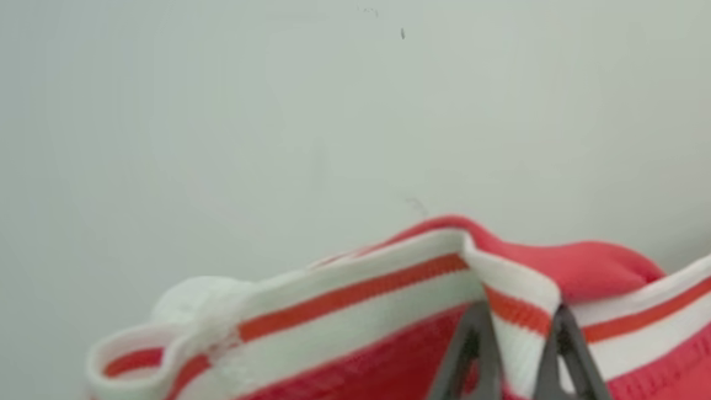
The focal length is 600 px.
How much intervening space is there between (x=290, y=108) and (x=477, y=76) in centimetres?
19.9

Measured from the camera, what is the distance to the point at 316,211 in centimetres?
56.2

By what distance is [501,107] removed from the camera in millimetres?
638

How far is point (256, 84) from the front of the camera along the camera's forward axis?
19.91 inches

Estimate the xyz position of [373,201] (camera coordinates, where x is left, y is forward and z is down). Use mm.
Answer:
(-18, 589, 1)

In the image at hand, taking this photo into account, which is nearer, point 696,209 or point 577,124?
point 577,124

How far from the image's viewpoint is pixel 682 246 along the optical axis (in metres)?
0.919

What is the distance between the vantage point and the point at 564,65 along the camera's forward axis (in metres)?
0.665

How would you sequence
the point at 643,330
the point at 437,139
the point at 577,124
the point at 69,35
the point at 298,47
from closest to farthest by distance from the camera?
the point at 643,330, the point at 69,35, the point at 298,47, the point at 437,139, the point at 577,124

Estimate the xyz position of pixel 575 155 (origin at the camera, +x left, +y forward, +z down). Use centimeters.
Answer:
(-27.0, 72.0, -5.8)

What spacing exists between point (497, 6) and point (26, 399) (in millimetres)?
518

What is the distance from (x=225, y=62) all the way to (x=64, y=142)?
0.397ft

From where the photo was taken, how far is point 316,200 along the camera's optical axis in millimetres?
559

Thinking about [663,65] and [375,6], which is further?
[663,65]

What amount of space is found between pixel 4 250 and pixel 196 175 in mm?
132

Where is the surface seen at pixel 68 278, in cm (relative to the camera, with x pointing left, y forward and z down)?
(19.9, 47.7, 5.8)

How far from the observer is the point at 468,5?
1.904 feet

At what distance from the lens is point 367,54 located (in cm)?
54.6

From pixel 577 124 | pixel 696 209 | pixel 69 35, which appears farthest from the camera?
pixel 696 209

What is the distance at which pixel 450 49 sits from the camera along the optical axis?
1.925ft

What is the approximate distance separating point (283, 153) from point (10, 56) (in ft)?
0.616

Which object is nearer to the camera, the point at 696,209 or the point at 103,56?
the point at 103,56

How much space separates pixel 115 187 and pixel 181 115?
0.069 meters
